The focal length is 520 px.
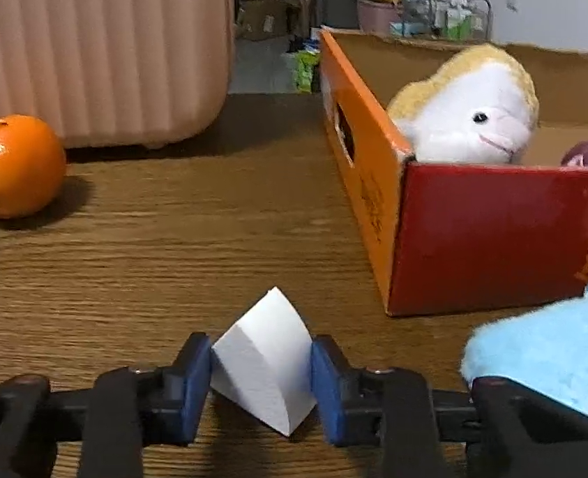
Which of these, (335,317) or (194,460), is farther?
(335,317)

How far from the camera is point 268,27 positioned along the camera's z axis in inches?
148.57

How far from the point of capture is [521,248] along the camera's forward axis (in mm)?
193

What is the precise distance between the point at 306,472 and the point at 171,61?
9.48 inches

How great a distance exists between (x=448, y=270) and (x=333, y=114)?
0.494 ft

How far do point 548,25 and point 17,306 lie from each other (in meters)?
1.61

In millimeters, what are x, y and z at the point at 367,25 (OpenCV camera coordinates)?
(386, -1078, 2482)

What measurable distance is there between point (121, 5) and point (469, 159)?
210mm

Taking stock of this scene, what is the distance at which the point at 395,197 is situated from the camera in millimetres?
184

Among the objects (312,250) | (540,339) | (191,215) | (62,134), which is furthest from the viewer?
(62,134)

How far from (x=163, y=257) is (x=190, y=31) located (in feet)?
0.45

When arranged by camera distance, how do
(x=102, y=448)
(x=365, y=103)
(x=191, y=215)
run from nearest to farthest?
(x=102, y=448) < (x=365, y=103) < (x=191, y=215)

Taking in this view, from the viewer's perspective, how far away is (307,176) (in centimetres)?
31.5

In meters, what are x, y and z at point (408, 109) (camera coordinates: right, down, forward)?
(0.065, -0.072, 0.282)

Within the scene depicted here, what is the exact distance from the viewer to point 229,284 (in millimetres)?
228

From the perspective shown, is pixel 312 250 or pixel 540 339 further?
pixel 312 250

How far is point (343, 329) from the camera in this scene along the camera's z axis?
206 mm

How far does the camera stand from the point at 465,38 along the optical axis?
169.7 centimetres

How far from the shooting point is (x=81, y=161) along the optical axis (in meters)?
0.33

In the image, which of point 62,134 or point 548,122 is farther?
point 548,122

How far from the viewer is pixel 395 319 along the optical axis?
0.688 ft

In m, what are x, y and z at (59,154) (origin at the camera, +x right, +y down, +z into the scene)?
(-0.131, -0.047, 0.270)

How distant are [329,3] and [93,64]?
2.67 meters
